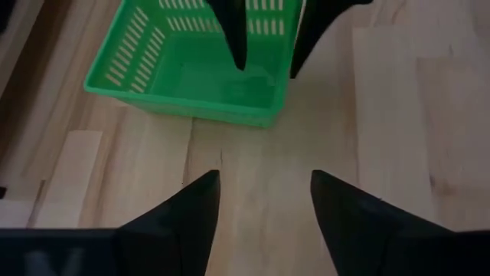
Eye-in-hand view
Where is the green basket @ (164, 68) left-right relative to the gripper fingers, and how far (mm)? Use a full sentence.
To line the gripper up with the green basket @ (164, 68), it needs to move 96 millimeters left.
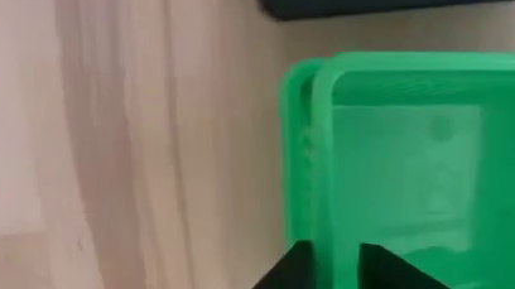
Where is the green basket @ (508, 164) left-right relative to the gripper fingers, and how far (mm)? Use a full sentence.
To line the gripper up with the green basket @ (508, 164), it needs to move 97 millimeters right.
